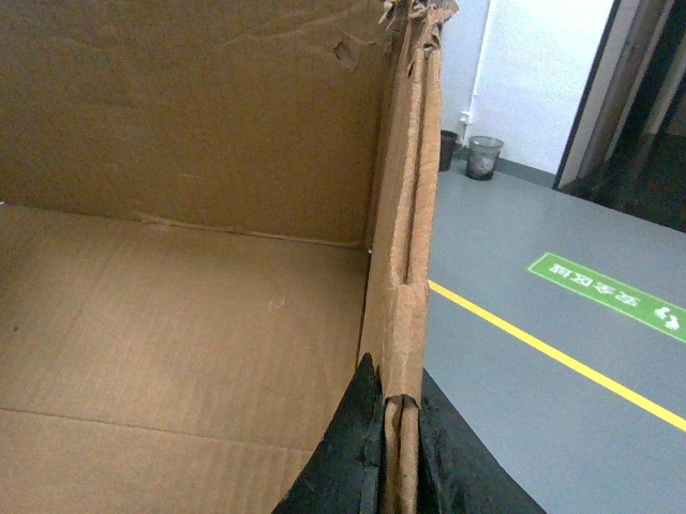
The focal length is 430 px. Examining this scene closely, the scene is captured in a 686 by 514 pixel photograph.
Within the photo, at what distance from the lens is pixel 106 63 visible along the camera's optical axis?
0.225m

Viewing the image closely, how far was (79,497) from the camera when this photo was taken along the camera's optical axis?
219 millimetres

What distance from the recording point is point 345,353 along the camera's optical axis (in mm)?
274

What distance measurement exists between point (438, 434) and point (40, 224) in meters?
0.362

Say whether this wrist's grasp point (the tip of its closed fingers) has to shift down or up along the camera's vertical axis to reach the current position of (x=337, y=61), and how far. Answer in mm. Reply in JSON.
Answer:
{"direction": "up", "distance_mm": 124}

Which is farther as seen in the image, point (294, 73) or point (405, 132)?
point (294, 73)

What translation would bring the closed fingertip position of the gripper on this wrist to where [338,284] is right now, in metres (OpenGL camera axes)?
(-0.017, 0.009, -0.203)

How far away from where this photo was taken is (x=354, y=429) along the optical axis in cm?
7.1

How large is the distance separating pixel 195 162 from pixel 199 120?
0.034 m

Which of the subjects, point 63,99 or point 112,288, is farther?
point 112,288

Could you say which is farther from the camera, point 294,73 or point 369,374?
point 294,73

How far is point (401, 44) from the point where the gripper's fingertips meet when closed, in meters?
0.162

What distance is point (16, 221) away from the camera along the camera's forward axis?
0.325 m

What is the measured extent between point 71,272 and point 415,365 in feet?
1.007

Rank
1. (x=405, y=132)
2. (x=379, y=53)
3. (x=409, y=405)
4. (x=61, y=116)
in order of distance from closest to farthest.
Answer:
(x=409, y=405), (x=405, y=132), (x=379, y=53), (x=61, y=116)

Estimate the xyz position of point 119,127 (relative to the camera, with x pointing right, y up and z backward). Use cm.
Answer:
(-13.9, 8.3, -25.8)

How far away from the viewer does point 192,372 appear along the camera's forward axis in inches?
10.46

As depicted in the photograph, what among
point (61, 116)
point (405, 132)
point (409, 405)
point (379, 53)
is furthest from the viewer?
point (61, 116)

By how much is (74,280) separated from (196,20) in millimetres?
201

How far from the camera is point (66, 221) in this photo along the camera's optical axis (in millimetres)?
328

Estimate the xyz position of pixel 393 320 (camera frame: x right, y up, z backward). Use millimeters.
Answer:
(9, -11, -87)

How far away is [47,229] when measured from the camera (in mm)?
323

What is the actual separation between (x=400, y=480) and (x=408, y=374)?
1.8cm

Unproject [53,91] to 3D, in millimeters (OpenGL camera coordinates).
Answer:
(-168, 98, -241)

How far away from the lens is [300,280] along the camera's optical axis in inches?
12.04

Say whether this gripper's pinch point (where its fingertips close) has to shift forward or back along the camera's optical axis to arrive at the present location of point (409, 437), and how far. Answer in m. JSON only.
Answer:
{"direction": "back", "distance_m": 0.026}

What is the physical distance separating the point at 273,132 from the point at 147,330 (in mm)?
154
